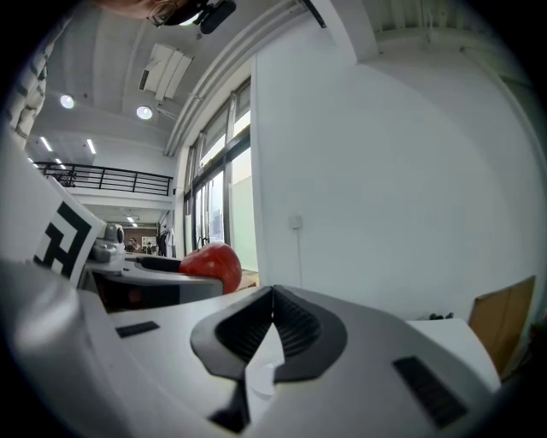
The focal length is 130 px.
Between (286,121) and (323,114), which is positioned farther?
(286,121)

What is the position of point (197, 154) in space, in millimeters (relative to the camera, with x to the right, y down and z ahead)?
(-2138, -1791, 3045)

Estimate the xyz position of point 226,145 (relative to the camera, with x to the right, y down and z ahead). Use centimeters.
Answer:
(-82.6, -124.8, 192.5)

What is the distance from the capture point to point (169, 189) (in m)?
4.04

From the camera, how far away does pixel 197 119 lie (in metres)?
2.75

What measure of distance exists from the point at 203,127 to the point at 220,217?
3143mm

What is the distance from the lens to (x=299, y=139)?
32.48 inches

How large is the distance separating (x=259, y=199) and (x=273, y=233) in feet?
1.00

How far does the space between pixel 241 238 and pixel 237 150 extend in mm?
1354

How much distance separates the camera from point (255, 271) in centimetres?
152.6

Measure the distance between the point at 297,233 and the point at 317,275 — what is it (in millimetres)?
282

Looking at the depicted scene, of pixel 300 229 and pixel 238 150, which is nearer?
pixel 300 229

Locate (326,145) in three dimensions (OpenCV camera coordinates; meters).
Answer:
(0.315, -0.453, 0.707)

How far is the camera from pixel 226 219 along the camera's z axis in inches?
73.76

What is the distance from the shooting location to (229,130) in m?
1.99

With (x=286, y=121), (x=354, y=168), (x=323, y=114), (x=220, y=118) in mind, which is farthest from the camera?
(x=220, y=118)

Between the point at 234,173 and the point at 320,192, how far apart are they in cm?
160.2

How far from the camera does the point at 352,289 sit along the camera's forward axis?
576 millimetres

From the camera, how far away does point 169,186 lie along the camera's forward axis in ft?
13.29

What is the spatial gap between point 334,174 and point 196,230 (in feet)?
10.25

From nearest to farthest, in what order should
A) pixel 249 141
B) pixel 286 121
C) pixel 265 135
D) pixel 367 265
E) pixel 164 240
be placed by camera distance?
pixel 367 265 < pixel 286 121 < pixel 265 135 < pixel 249 141 < pixel 164 240

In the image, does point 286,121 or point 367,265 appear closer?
point 367,265

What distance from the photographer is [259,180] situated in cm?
105.1
